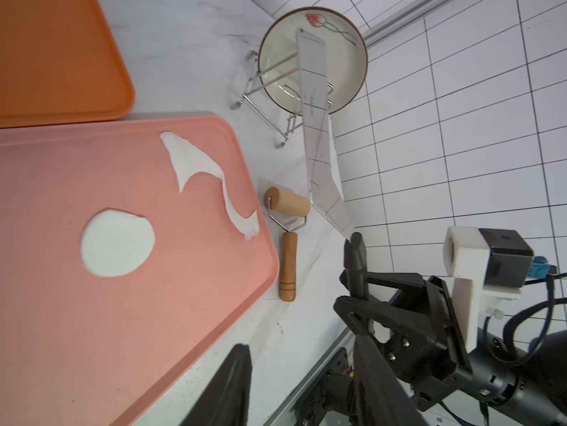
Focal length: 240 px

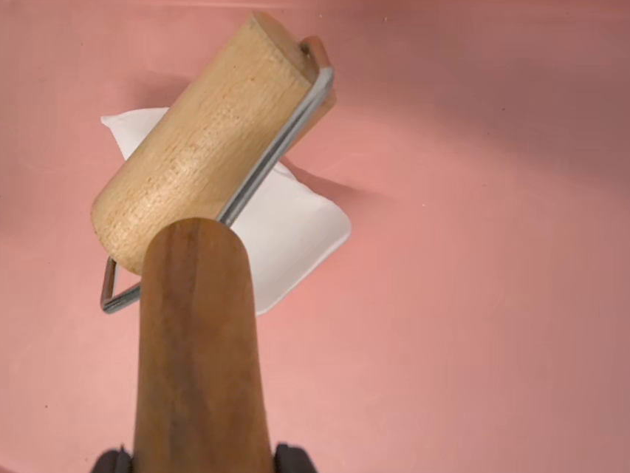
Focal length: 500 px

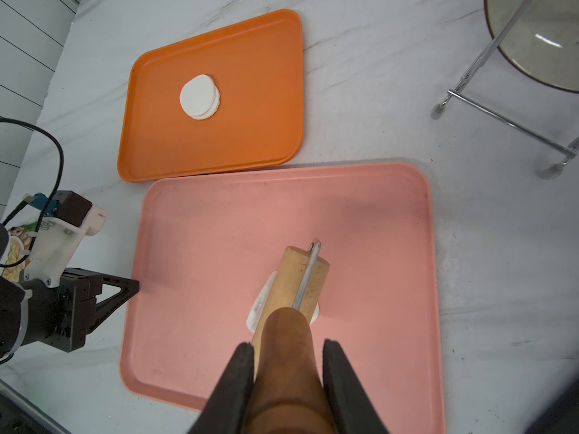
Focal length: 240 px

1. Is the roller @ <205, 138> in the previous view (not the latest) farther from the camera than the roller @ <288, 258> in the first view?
No.
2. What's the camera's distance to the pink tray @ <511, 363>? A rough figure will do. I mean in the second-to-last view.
23 centimeters.
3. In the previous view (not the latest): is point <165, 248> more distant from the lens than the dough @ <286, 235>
No.
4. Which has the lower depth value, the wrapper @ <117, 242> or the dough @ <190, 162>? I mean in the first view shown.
The wrapper.
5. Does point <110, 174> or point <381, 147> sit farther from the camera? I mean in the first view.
Point <381, 147>.
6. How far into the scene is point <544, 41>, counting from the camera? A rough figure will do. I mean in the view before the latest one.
22 centimeters.
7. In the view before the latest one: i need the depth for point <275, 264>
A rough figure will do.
24 centimeters.
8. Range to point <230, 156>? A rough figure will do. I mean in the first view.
40 centimeters.
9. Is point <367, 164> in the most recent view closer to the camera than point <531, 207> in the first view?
Yes.
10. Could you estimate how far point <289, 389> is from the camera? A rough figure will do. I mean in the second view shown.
24 centimeters.
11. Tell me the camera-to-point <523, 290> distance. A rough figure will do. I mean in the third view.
23 centimeters.
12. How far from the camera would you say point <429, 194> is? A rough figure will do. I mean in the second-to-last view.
23 centimeters.
